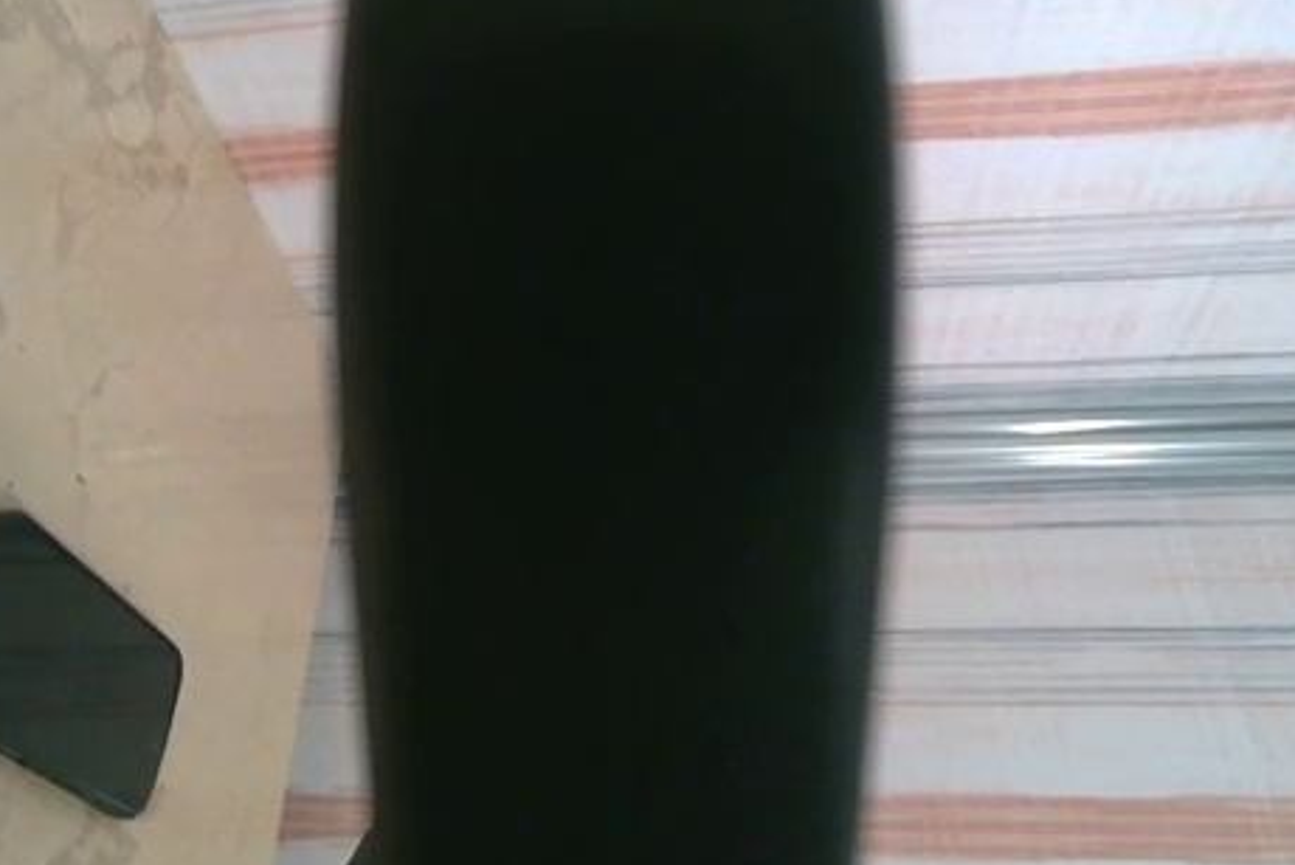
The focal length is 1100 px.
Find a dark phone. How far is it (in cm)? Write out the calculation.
Position in the image: (40, 663)
Endpoints: (10, 756), (106, 584)
Size in the image = √((106 - 10)² + (756 - 584)²) = 197 px
True size ≈ 7.4 cm
Distance from the camera = focal length × true size / size in the image = 1100 × 7.4 / 197 = 41.3 cm
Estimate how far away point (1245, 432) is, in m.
0.74
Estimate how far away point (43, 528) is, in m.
0.41
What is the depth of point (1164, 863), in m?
0.62
